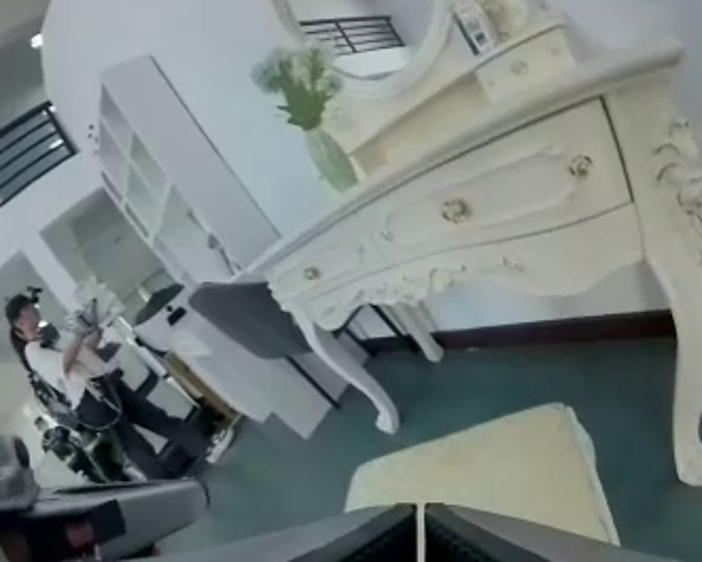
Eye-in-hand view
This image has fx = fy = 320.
* **point 476,397 distance from viewpoint:** 99.3 cm
* **point 389,520 / point 476,397 distance:** 105.6 cm
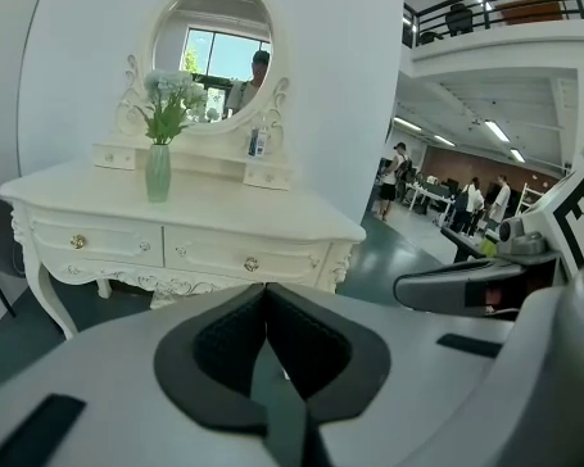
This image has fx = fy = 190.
* **point 410,55 distance from viewpoint:** 198.0 cm
* **point 206,44 / point 283,245 distance:** 76.9 cm
